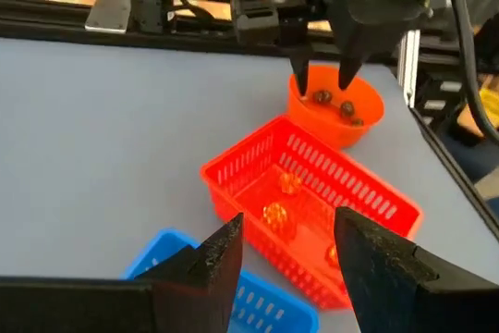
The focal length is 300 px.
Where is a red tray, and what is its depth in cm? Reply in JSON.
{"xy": [280, 149], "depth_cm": 30.5}
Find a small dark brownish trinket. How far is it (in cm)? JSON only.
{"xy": [322, 96], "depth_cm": 40.1}
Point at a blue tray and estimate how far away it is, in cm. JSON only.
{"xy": [269, 311], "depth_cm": 19.3}
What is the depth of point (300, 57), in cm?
27.1
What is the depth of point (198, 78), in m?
0.392
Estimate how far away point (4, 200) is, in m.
0.242
